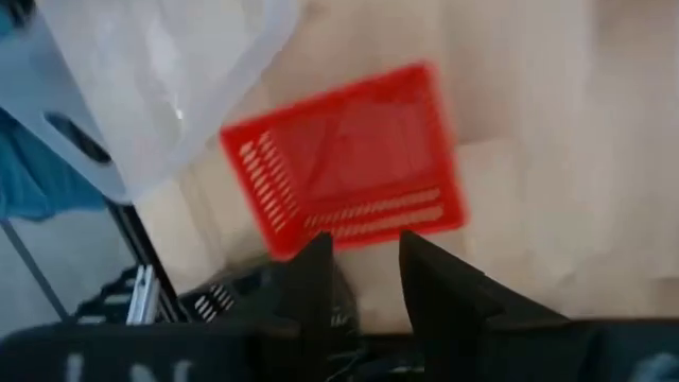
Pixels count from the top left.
Say how far the tool tip is from the red basket @ (343,159).
(a) 730 mm
(b) 459 mm
(c) 288 mm
(d) 181 mm
(d) 181 mm
